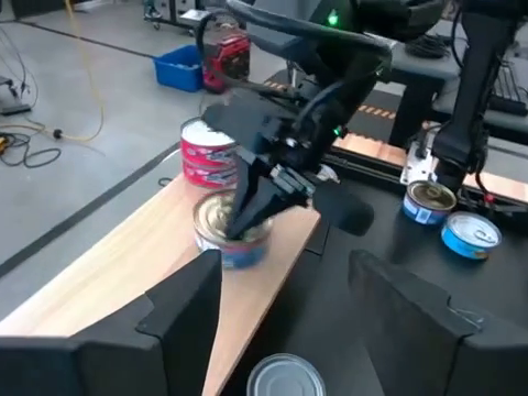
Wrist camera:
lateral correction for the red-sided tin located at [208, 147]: left
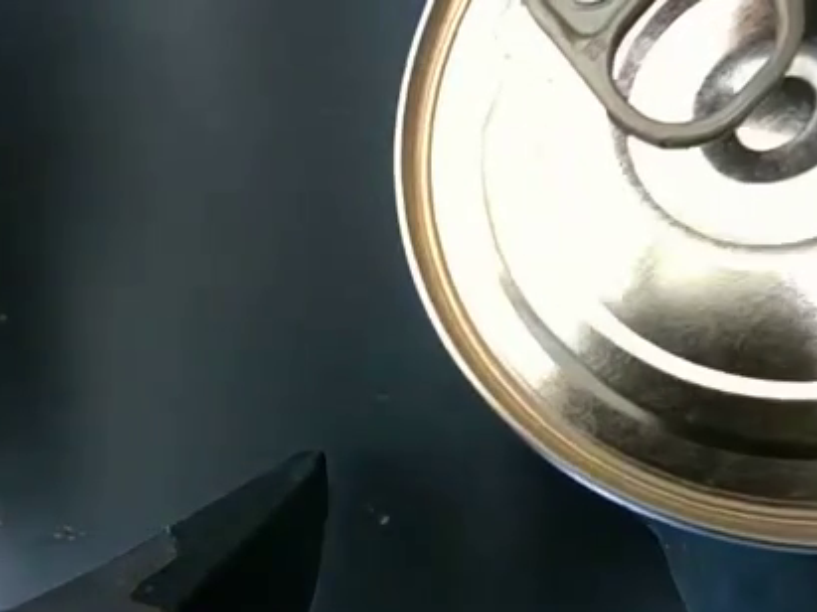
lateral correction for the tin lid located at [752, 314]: right
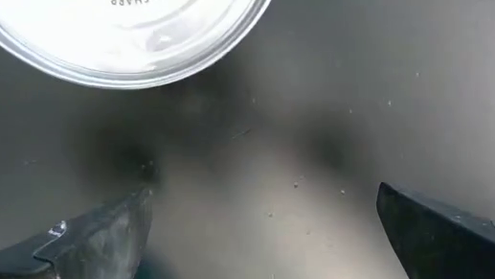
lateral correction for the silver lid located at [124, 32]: left
